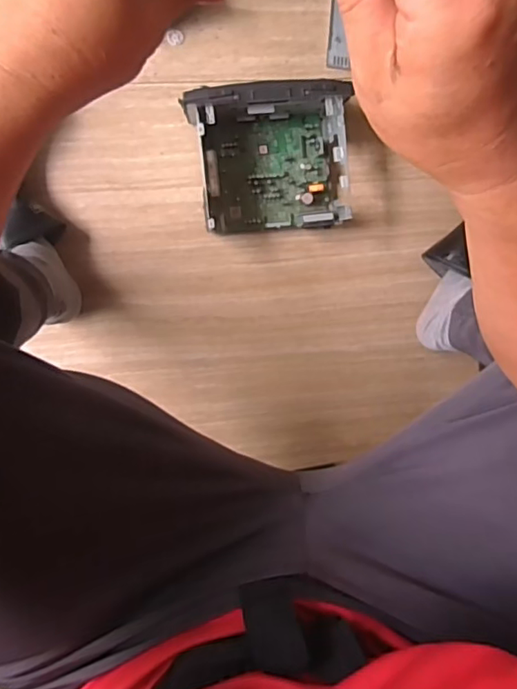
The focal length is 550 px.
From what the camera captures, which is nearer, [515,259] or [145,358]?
[515,259]

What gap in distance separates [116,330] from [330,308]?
0.304m

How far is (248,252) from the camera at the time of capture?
76.9cm

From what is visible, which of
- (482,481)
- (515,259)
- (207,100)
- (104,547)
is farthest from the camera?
(207,100)

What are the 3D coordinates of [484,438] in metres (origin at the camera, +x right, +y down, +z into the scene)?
(0.178, 0.072, 0.442)

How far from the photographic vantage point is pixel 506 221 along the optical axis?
243 millimetres

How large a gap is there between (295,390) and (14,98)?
630 millimetres

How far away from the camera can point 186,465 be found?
1.440 feet

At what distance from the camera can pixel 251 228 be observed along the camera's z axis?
75.7cm

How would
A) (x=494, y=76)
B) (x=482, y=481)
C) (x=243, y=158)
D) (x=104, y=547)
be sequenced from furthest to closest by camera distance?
(x=243, y=158)
(x=482, y=481)
(x=104, y=547)
(x=494, y=76)

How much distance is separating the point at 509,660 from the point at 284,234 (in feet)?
1.883

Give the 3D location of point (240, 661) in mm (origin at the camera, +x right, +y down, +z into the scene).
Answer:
(-11, 197, 372)

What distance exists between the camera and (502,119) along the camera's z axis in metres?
0.203

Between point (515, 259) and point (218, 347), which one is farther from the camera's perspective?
point (218, 347)

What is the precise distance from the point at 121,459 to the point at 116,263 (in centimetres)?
41.5

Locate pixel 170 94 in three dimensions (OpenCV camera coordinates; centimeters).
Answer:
(-12.3, -34.7, 73.6)

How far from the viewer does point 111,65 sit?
0.245 meters

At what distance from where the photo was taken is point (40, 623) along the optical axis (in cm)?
39.1

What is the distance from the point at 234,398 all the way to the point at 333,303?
0.199m

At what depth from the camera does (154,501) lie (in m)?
0.418

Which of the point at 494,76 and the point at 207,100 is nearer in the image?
the point at 494,76

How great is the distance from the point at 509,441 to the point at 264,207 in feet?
1.494

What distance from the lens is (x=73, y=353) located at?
0.776 meters
